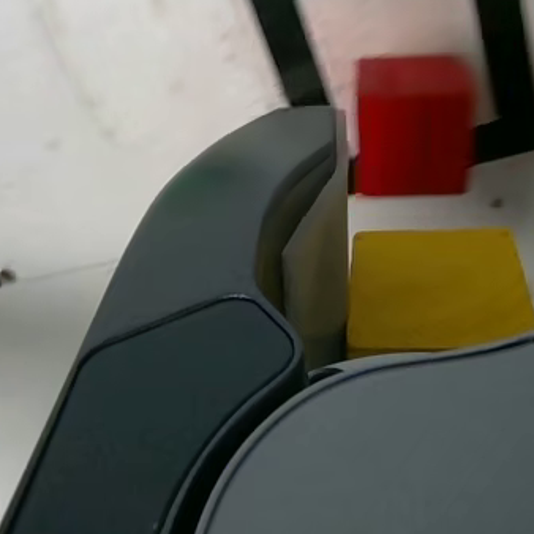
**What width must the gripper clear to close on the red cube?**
39 mm

